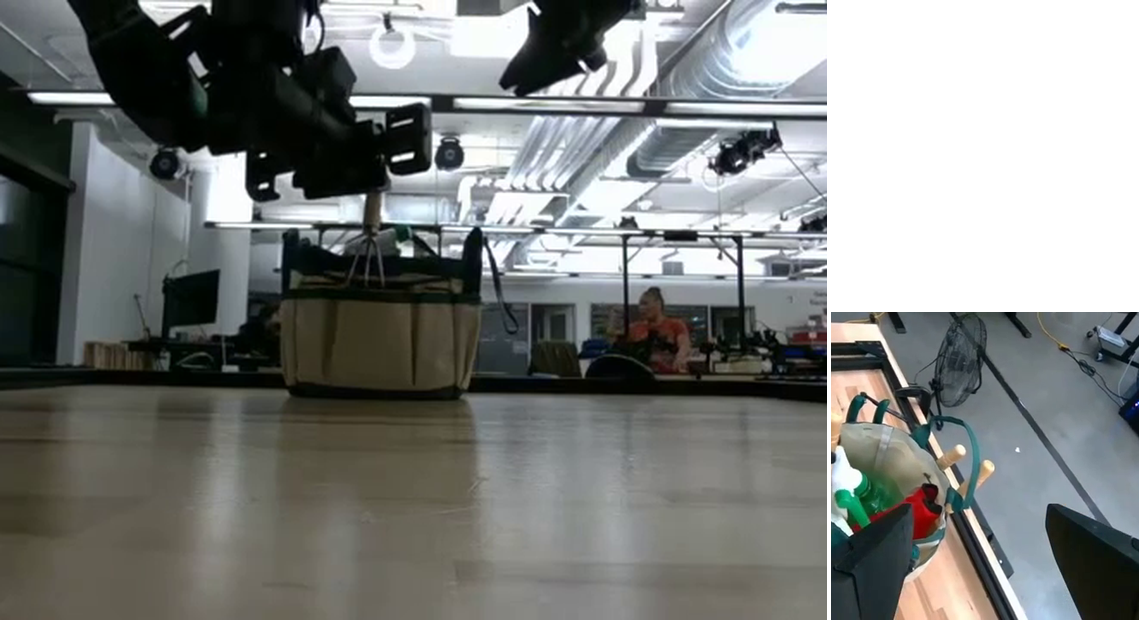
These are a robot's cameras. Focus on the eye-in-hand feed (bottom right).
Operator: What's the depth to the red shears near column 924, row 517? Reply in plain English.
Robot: Estimated at 32cm.
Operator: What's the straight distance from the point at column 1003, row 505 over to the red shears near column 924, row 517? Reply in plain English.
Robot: ~131cm
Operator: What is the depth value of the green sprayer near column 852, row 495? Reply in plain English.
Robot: I'd say 27cm.
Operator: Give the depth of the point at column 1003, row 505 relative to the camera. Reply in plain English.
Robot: Close to 161cm.
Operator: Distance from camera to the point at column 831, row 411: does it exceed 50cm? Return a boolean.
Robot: false
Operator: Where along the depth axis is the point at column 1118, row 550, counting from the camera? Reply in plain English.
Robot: The point at column 1118, row 550 sits about 7cm away.
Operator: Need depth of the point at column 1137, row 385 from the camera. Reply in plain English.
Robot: Around 277cm.
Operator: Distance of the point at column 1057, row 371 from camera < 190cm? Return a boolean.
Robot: false
